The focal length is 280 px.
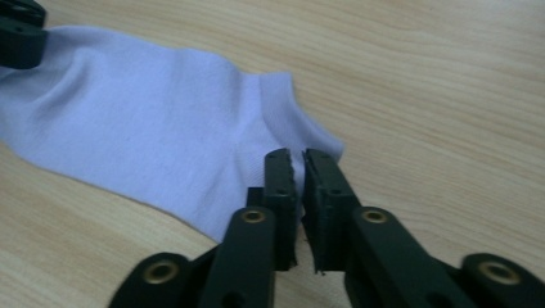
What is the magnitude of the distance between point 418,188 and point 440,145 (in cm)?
2.7

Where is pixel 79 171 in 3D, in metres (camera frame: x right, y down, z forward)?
(-0.091, 0.008, 0.131)

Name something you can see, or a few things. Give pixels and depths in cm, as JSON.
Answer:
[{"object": "flat sock", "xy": [161, 135], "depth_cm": 13.7}]

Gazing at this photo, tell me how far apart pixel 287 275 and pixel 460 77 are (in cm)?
14.4

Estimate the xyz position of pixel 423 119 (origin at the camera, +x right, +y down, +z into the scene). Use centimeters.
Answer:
(7.9, -1.8, 14.6)

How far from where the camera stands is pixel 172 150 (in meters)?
0.134

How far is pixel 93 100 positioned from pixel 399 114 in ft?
0.527

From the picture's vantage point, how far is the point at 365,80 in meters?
0.156

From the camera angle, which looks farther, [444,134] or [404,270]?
[444,134]

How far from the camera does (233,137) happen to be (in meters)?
0.121

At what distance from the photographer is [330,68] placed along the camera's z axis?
15.9 cm

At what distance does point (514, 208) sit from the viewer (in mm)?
127

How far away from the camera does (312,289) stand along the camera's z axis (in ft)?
0.368

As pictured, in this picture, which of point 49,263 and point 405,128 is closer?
point 49,263

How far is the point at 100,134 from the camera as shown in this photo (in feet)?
0.455

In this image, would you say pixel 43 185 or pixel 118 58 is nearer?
pixel 43 185

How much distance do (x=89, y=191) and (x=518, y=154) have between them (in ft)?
0.684

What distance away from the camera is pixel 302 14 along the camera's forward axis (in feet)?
0.578
